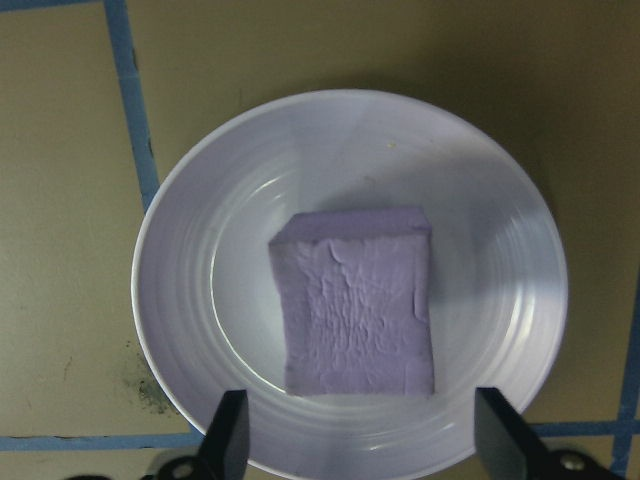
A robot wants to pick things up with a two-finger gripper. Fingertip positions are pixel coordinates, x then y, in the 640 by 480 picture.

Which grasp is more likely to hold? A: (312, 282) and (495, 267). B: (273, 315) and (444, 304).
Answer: B

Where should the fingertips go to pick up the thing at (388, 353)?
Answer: [[267, 292], [446, 286]]

